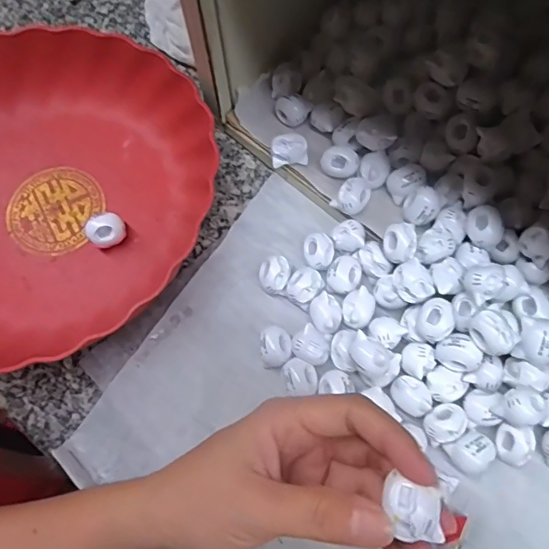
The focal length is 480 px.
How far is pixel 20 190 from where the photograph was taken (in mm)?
362

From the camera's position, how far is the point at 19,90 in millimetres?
384

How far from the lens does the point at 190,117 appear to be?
1.121ft

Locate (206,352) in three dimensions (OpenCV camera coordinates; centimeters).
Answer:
(-4.4, 5.1, 31.5)

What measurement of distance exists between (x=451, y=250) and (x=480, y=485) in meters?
0.139

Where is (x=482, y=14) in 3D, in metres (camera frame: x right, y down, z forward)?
(0.145, -0.182, 0.336)

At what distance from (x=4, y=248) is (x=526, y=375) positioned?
0.358m

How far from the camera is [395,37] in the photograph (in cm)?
34.7

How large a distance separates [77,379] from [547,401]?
0.943 ft

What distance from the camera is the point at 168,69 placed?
347 millimetres

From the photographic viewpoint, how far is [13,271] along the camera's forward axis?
34.3 cm

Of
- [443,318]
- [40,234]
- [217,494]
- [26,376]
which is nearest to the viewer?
[217,494]

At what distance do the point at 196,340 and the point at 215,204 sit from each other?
103mm

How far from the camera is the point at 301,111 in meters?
0.342

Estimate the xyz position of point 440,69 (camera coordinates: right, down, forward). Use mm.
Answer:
(106, -131, 309)

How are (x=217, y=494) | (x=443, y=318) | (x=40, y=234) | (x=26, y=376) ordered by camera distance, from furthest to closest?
(x=40, y=234) → (x=26, y=376) → (x=443, y=318) → (x=217, y=494)

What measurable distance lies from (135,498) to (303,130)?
0.263 metres

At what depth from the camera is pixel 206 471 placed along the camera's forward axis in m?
0.194

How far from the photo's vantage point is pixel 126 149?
1.223 ft

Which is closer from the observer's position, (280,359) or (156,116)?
(280,359)

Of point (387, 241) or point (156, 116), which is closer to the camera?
point (387, 241)

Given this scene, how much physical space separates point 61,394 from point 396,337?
21.6 centimetres

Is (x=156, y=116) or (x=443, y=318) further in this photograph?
(x=156, y=116)
